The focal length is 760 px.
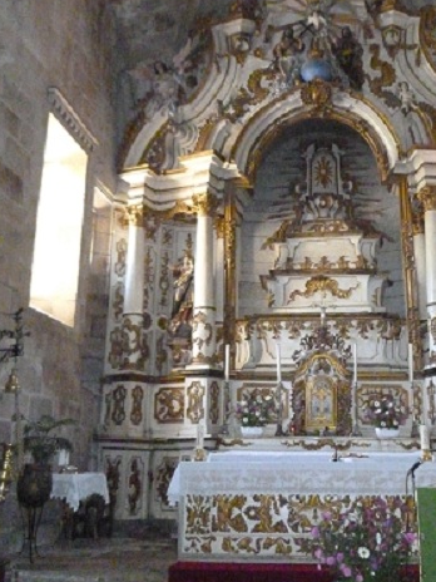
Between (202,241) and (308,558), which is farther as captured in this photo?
(202,241)

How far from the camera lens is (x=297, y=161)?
12138 mm

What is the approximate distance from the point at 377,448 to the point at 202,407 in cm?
227

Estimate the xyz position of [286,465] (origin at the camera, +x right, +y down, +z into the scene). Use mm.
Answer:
(597, 1502, 6743)

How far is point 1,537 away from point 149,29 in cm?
769

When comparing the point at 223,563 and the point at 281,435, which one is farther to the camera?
the point at 281,435

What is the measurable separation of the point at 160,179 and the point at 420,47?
4.33 meters

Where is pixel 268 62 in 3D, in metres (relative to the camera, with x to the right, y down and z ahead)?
(0.77, -3.49, 11.41)

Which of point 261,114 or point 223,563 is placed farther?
point 261,114

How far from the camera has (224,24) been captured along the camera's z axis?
11297 millimetres

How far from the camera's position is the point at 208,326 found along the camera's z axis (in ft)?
33.9

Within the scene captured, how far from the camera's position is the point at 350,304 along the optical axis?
35.2ft

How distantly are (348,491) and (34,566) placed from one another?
2.72 metres

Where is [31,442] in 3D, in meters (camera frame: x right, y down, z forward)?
(-1.79, 1.45, 7.72)

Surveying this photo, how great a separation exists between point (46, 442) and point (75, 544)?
1.49 metres

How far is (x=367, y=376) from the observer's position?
33.3ft

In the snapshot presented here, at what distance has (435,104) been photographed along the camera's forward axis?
10875mm

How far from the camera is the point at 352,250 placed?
36.2 ft

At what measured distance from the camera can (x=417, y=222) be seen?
419 inches

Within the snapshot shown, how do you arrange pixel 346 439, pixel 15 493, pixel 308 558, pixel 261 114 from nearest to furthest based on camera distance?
pixel 308 558, pixel 15 493, pixel 346 439, pixel 261 114

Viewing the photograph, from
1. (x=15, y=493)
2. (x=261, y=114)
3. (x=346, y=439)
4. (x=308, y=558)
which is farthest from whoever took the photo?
(x=261, y=114)

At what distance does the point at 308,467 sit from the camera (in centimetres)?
672

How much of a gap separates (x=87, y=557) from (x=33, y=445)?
1153 mm
